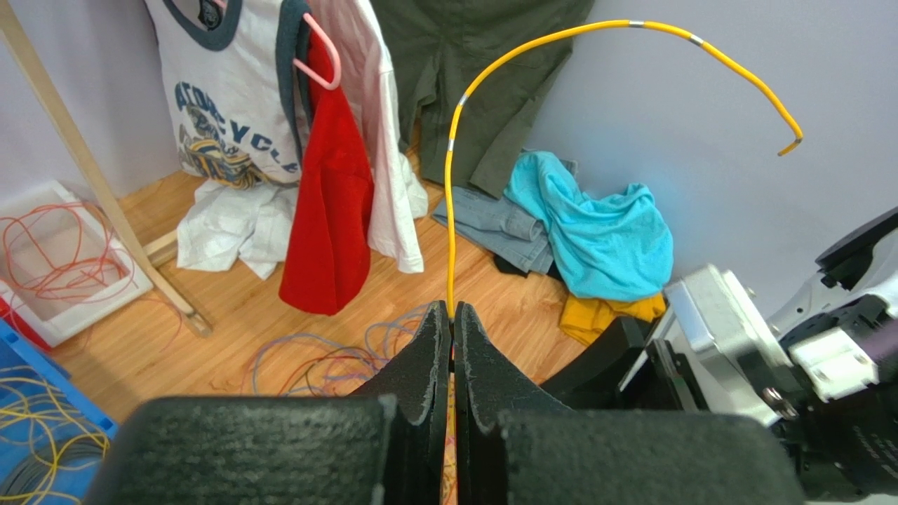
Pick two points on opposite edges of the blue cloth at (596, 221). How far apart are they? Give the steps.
Real span ≈ 28.7 cm
Edges: (550, 153), (647, 296)
Span in pixels = √((647 - 550)² + (296 - 153)²) = 173 px
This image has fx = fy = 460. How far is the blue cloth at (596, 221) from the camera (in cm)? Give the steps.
Distance = focal length × real span / span in pixels = 460 × 28.7 / 173 = 76.3 cm
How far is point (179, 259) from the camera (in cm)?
62.7
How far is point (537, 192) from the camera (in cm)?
76.6
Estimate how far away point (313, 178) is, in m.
0.37
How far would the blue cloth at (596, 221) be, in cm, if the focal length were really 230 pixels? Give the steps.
Distance = focal length × real span / span in pixels = 230 × 28.7 / 173 = 38.2 cm
